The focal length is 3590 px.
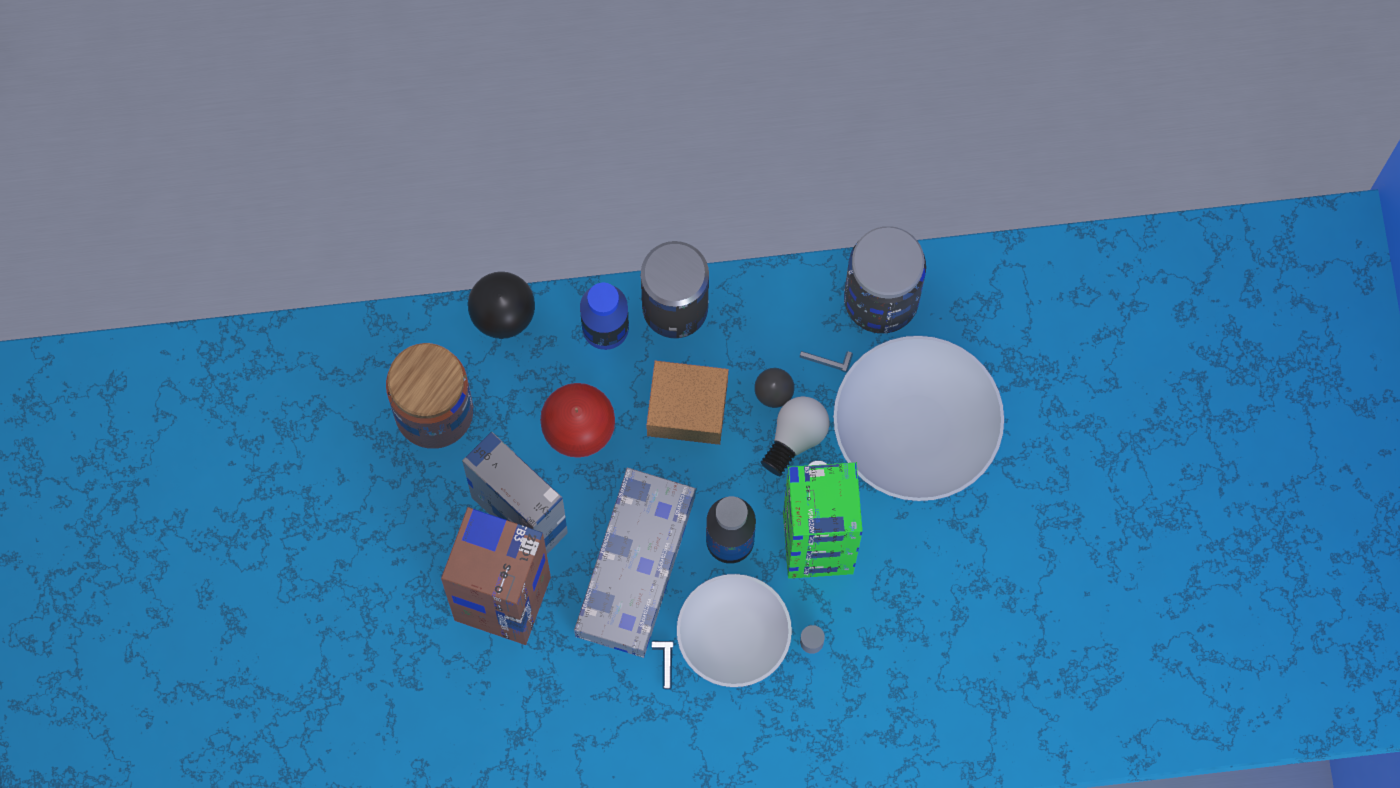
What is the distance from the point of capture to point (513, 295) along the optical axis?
3.521 metres

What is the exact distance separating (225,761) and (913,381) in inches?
30.30

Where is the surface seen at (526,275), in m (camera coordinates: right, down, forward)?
(-0.210, -0.143, 4.344)

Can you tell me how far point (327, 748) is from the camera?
3.469 metres

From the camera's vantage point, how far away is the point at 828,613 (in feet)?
11.500

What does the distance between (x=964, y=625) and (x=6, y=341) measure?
0.991m

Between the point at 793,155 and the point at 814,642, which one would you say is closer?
the point at 814,642

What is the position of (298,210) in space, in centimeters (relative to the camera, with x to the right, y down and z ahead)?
(-48.8, -22.3, 436.5)

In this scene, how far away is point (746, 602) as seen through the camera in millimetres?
3501

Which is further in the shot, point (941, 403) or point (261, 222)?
point (261, 222)

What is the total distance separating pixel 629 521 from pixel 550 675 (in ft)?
0.552

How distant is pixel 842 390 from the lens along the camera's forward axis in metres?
3.520

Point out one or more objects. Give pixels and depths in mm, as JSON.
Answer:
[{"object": "jar", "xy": [429, 395], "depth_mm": 3431}]

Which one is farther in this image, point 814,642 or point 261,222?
point 261,222

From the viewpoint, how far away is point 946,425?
3550mm

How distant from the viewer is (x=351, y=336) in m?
3.576

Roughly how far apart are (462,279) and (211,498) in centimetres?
86.7

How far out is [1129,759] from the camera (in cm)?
346.9
